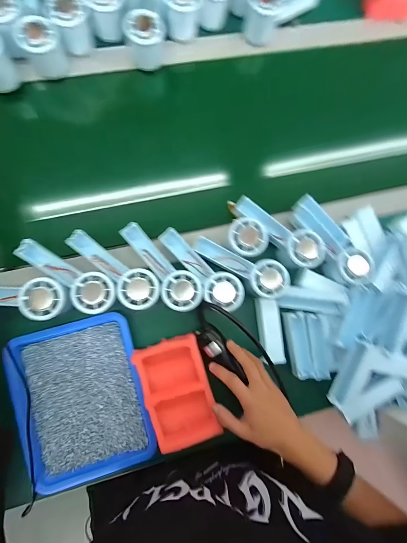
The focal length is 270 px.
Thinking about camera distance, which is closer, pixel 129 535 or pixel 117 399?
pixel 129 535

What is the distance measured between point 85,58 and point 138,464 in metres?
0.659

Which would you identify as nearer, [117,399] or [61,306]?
[61,306]

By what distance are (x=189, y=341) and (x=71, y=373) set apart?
0.183 meters

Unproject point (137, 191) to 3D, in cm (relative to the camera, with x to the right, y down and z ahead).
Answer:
(-21.3, -25.7, 86.6)

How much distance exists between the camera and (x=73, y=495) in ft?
1.587

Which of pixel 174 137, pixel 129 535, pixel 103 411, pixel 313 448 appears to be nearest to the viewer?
pixel 129 535

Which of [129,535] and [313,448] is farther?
[313,448]

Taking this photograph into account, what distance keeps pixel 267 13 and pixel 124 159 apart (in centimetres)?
52.1

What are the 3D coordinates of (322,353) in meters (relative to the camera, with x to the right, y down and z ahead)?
(0.193, 0.133, 0.437)

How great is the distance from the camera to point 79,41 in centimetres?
44.8

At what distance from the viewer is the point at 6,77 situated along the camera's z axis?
1.409ft

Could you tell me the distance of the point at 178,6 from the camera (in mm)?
443

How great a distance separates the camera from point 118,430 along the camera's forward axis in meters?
0.398

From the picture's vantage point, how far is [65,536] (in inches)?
17.65

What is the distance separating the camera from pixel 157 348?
39.6 centimetres

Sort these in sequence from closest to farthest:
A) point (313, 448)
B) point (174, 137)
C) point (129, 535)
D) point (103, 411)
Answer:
point (129, 535), point (313, 448), point (103, 411), point (174, 137)

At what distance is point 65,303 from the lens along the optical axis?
368mm

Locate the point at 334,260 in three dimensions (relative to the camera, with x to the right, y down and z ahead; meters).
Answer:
(0.205, -0.017, 0.423)

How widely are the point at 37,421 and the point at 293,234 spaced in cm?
46.2

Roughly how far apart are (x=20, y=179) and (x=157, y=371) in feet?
1.879

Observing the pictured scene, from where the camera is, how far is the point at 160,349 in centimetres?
39.4

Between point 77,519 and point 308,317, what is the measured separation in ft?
1.722
